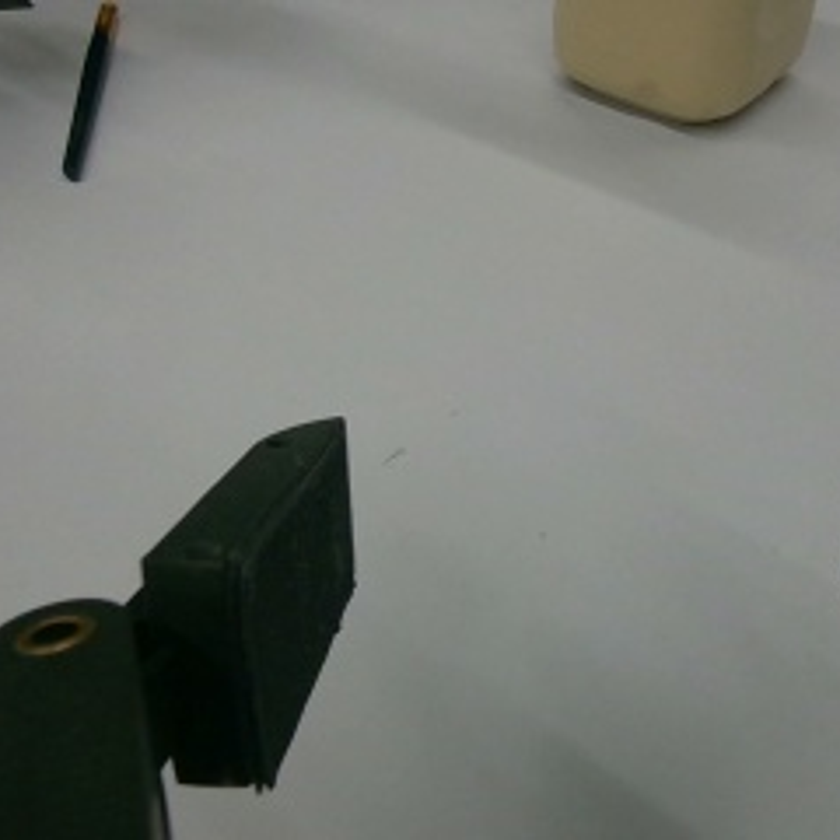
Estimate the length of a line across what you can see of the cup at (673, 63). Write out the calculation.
Actual size ~ 8.9 cm
Edge pixels: (561, 63), (792, 63)
Size in pixels = 792 - 561 = 231 px
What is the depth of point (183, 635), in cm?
6.6
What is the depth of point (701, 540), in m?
0.170
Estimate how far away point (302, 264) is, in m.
0.234
